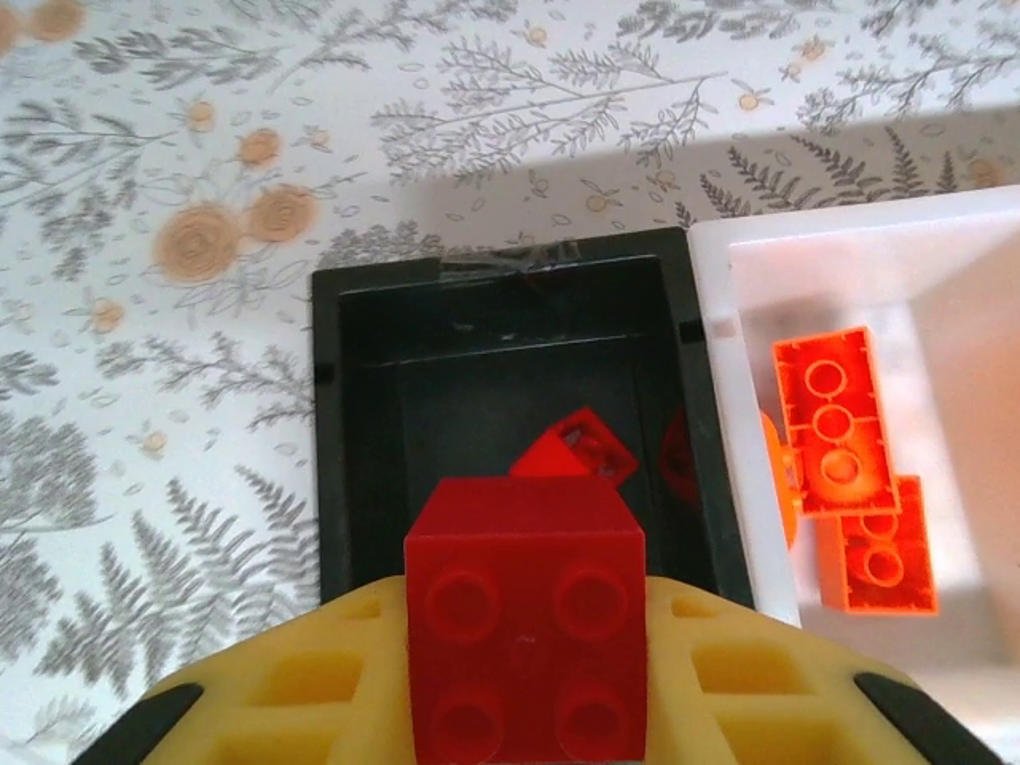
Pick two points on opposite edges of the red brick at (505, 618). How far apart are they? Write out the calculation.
Actual size ≈ 2.7 cm
Edges: (410, 621), (642, 616)
Size in pixels = √((642 − 410)² + (621 − 616)²) = 232 px
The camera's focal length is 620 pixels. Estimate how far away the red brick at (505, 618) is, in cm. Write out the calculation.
Distance from the camera = focal length × actual size ÷ size in pixels = 620 × 2.7 ÷ 232 = 7.2 cm
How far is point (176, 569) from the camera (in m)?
0.26
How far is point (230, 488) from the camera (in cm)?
26.2
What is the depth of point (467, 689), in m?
0.07
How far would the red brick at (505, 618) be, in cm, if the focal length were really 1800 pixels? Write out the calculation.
Distance from the camera = focal length × actual size ÷ size in pixels = 1800 × 2.7 ÷ 232 = 20.9 cm
